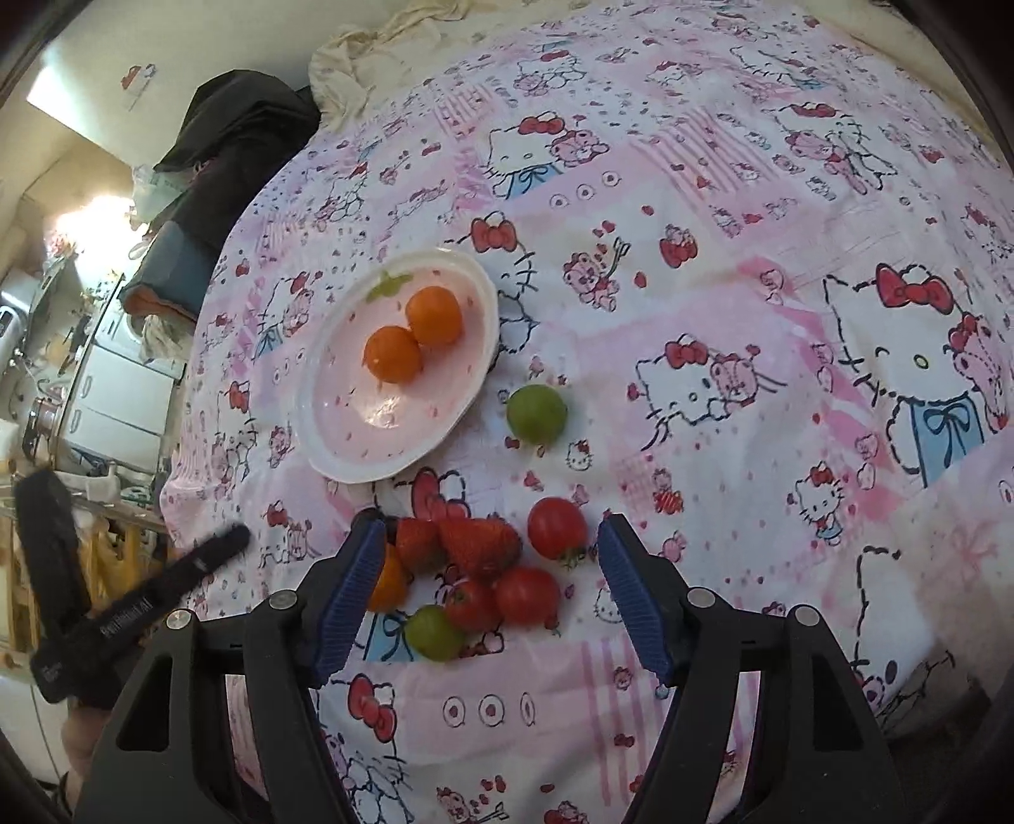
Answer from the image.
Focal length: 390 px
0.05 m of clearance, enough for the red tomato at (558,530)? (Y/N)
Y
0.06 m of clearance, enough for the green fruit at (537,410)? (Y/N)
Y
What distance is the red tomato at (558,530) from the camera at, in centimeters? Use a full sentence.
From where the picture was taken, the red tomato at (558,530) is about 17.4 cm away.
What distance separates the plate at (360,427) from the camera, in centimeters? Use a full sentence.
Looking through the camera, the plate at (360,427) is about 29.9 cm away.
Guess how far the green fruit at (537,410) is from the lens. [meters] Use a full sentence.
From where the picture was taken, the green fruit at (537,410) is about 0.206 m away.
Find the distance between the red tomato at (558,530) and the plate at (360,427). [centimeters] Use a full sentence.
The segment joining the red tomato at (558,530) and the plate at (360,427) has a length of 18.9 cm.
